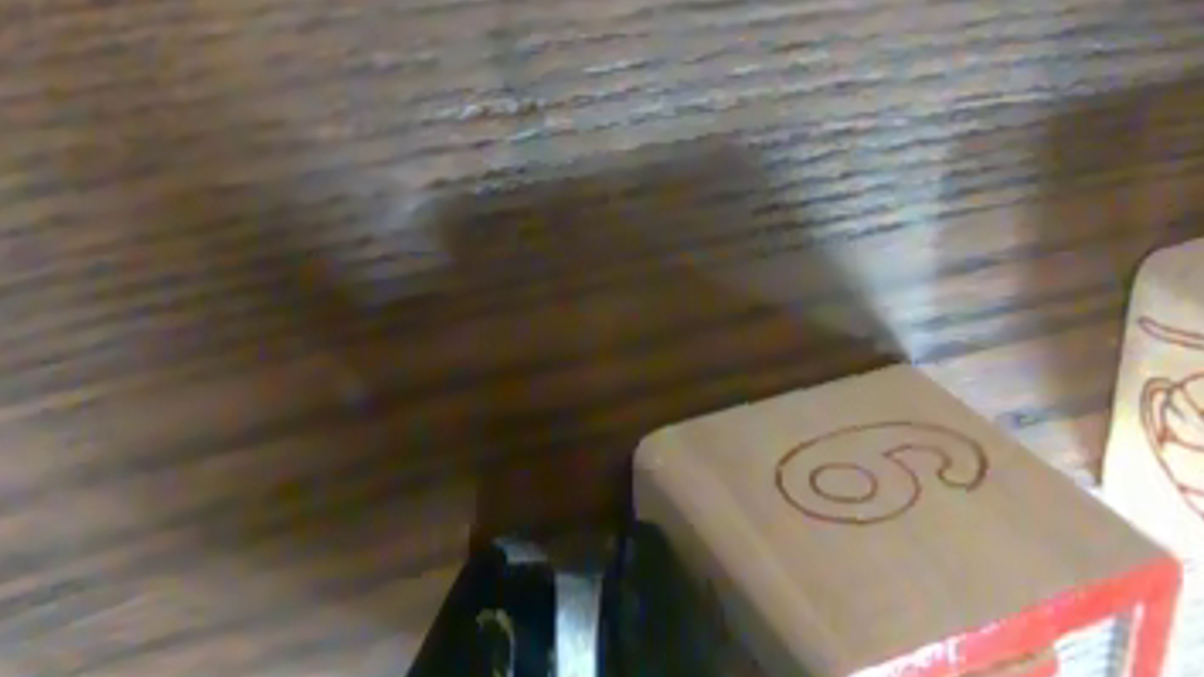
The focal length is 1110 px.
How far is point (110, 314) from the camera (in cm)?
7.7
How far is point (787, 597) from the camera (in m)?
0.078
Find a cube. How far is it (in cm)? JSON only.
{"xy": [943, 597], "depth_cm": 7.6}
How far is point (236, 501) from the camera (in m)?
0.085
